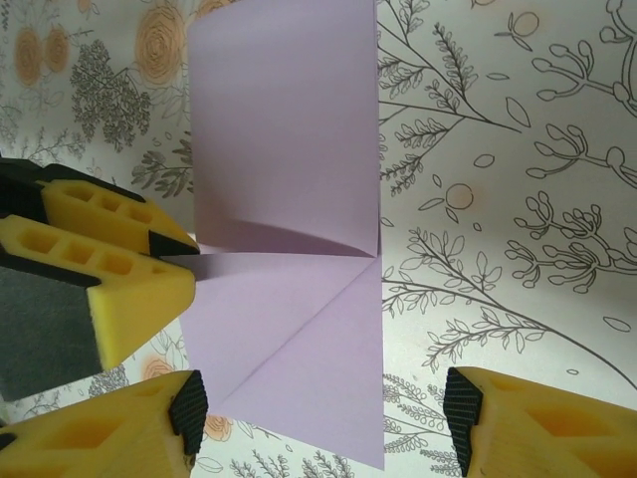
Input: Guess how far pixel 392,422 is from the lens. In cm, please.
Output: About 15.4 cm
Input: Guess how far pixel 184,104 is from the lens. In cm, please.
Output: About 19.7 cm
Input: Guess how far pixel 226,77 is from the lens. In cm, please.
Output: About 18.0 cm
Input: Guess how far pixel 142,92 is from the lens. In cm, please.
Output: About 21.3 cm
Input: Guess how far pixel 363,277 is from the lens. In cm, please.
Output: About 15.4 cm
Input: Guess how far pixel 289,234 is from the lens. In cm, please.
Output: About 17.1 cm
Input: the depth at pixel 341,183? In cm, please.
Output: About 15.5 cm
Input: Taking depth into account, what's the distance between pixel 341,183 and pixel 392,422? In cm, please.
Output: About 9.7 cm
